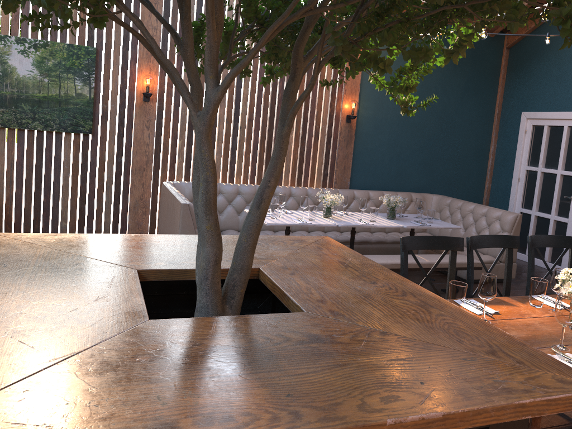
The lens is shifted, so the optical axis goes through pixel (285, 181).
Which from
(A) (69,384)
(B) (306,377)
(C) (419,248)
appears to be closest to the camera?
(A) (69,384)

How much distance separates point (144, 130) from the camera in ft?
19.7

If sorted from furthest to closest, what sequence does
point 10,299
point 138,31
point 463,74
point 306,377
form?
point 463,74, point 138,31, point 10,299, point 306,377

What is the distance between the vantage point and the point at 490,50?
771cm

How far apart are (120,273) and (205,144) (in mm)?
661

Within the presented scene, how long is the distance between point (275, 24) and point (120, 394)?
3.44ft

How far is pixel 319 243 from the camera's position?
108 inches

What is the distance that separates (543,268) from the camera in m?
6.97

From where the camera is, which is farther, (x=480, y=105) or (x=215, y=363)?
(x=480, y=105)

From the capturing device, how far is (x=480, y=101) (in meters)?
7.77

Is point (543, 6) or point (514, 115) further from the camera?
point (514, 115)

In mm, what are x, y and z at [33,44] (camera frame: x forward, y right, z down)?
(5412, -2762, -1498)

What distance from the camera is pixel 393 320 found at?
5.51 ft

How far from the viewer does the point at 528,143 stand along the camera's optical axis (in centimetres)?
738

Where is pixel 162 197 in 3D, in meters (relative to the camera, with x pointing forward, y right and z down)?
(5.72, -1.43, 0.19)

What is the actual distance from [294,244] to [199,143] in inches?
46.0

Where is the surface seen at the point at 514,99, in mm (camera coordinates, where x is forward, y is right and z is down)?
(7647, 3530, -1260)

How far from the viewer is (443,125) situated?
299 inches

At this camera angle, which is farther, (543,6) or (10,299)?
(10,299)

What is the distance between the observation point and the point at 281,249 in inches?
99.2

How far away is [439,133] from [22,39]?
573cm

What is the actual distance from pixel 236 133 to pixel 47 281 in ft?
15.6

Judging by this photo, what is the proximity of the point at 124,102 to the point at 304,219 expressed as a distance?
8.43ft
